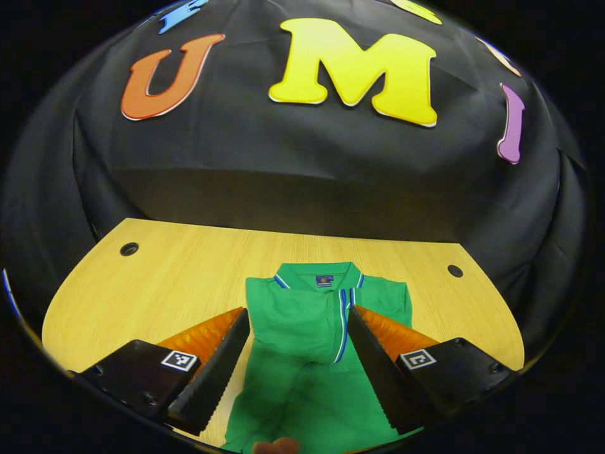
> What's the distance from my viewpoint to the point at column 226, row 241?
About 44.2 centimetres.
> What depth does the camera see the point at column 286, row 167 at?
About 38.2 centimetres.
> Estimate the distance between the camera and the point at column 176, row 259.
About 36.7 centimetres.
> What distance separates the point at column 276, row 286 from the camera?
About 34.2 centimetres.
